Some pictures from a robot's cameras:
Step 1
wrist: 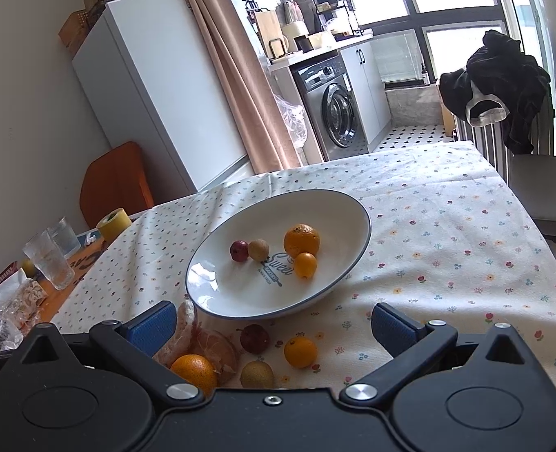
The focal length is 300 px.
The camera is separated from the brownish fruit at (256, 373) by 0.7 ft.
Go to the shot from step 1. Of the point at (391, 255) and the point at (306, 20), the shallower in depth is the point at (391, 255).
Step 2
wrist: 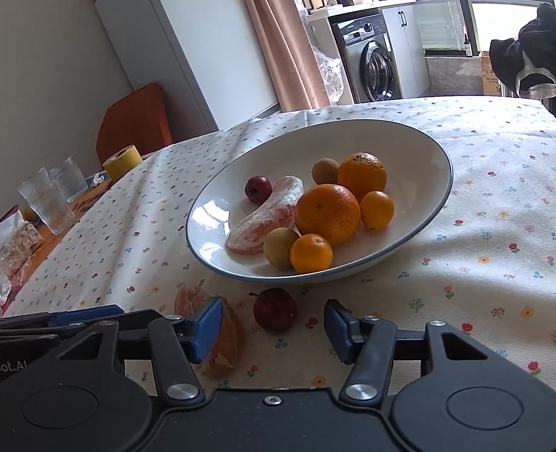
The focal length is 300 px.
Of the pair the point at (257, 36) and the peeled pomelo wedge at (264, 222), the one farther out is the point at (257, 36).
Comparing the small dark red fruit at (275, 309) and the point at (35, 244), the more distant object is the point at (35, 244).
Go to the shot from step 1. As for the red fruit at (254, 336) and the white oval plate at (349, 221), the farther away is the white oval plate.
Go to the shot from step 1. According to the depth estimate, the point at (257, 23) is 4.8 ft from the camera.
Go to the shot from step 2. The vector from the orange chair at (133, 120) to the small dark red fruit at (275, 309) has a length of 4.0 ft.
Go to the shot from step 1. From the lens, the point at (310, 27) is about 8.0 ft away.
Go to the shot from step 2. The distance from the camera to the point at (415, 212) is 0.6 ft.
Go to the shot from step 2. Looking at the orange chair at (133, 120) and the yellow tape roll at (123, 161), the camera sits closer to the yellow tape roll.
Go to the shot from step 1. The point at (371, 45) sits 7.7 ft from the camera.
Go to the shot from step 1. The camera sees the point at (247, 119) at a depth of 4.3 ft.
